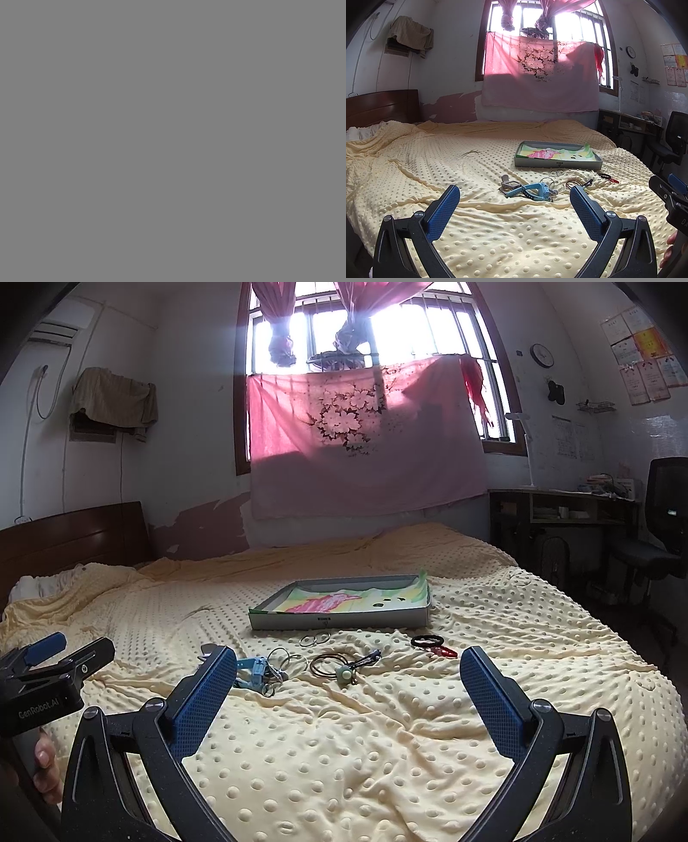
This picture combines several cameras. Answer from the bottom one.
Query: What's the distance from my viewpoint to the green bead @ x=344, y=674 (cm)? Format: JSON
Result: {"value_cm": 32.5}
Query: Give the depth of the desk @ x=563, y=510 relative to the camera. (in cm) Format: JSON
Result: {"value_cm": 96.9}
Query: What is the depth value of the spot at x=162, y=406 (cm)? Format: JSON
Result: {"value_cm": 131.8}
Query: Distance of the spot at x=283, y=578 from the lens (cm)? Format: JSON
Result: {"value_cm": 101.6}
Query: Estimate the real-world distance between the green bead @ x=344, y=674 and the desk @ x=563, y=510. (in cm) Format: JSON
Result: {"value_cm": 135.1}
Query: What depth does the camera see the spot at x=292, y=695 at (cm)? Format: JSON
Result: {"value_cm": 29.3}
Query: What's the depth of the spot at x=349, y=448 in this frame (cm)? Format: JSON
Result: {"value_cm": 133.1}
